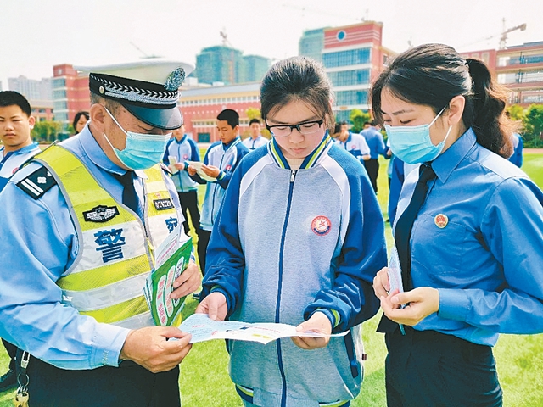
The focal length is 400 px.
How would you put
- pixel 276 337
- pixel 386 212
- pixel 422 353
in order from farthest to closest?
1. pixel 386 212
2. pixel 422 353
3. pixel 276 337

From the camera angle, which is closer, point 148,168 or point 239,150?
point 148,168

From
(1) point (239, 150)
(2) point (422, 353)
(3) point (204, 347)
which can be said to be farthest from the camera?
(1) point (239, 150)

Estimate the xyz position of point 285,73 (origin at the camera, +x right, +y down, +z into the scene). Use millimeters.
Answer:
(50, -467, 1448)

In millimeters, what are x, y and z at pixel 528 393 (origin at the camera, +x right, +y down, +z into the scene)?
(1807, 1335, 2844)

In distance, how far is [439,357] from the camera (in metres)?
1.42

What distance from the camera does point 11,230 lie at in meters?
1.17

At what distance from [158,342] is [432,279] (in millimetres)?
940

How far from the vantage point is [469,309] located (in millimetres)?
1271

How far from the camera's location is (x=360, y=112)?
138ft

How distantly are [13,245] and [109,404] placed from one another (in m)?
0.67

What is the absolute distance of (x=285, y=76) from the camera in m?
1.44

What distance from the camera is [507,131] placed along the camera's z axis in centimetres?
152

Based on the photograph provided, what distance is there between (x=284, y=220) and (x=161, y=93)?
66 cm

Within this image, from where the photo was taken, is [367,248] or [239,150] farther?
[239,150]

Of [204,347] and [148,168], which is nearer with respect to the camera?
[148,168]

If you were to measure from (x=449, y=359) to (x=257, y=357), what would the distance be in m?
0.70

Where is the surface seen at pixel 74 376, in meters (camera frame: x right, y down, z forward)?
(-0.67, 0.59, 1.37)

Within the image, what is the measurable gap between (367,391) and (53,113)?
7541 cm

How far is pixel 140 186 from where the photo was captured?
1642 mm

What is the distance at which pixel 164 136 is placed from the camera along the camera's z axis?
159cm

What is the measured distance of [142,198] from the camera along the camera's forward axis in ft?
5.28

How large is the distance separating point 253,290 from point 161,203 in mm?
521
